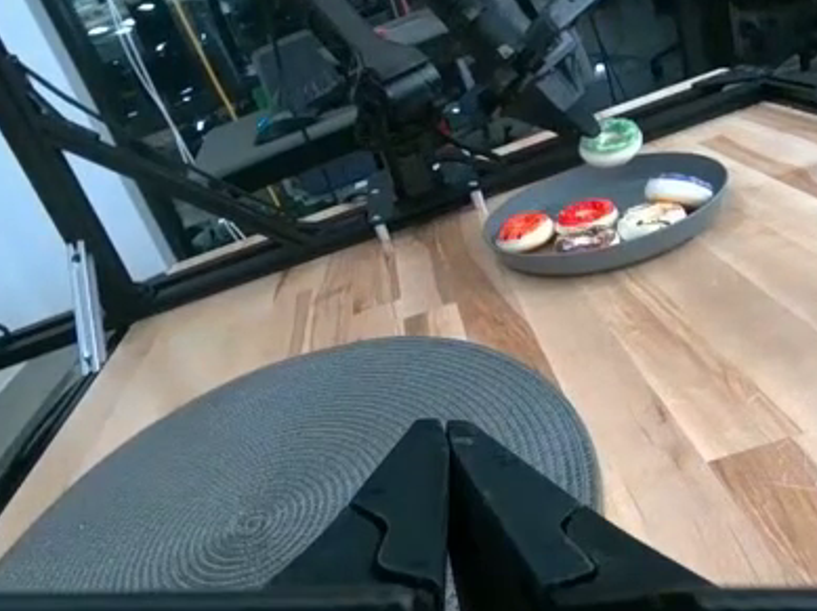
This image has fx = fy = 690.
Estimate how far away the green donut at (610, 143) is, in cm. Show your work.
Real span ≈ 5.0 cm
Edge pixels: (580, 140), (641, 144)
Apparent span = sqrt((641 - 580)^2 + (144 - 140)^2) = 61 px
Distance = focal length * real span / apparent span = 690 * 5.0 / 61 = 56.6 cm
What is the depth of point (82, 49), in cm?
355.8
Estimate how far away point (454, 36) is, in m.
0.568
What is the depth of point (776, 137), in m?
0.598
